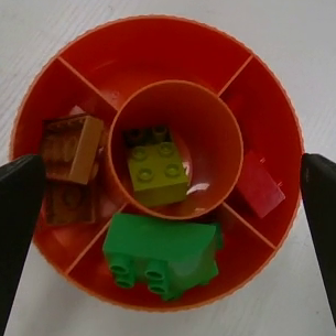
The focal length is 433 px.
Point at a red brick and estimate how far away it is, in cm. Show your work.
Pixel: (259, 187)
Edge pixels: (241, 195), (269, 174)
Span in pixels = √((269 − 241)² + (195 − 174)²) = 35 px
Actual span ≈ 1.9 cm
Distance = focal length × actual span / span in pixels = 433 × 1.9 / 35 = 23.5 cm
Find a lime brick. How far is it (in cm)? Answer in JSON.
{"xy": [157, 169], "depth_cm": 24.8}
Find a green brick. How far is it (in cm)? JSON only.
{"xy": [162, 256], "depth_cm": 18.3}
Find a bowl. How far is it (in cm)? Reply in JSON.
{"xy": [162, 26], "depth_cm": 23.4}
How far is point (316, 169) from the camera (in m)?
0.133
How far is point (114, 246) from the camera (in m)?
0.186
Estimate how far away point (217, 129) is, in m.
0.220
